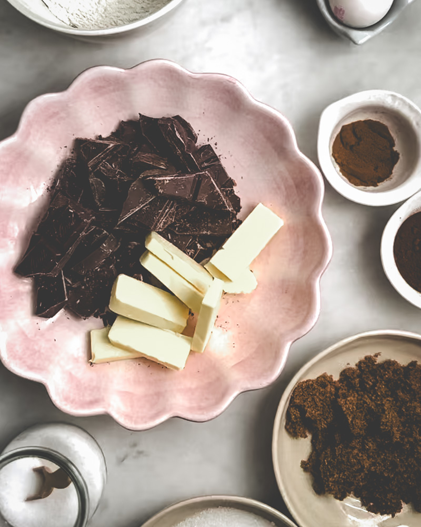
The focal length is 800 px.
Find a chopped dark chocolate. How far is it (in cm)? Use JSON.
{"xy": [126, 213], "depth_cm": 58.9}
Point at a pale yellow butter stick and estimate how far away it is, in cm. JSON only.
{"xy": [150, 342], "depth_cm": 60.6}
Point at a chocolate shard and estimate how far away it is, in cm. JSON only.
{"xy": [192, 189], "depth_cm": 59.7}
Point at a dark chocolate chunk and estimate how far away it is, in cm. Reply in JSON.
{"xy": [56, 237], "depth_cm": 59.8}
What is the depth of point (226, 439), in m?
0.657
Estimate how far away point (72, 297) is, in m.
0.614
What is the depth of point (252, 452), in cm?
65.9
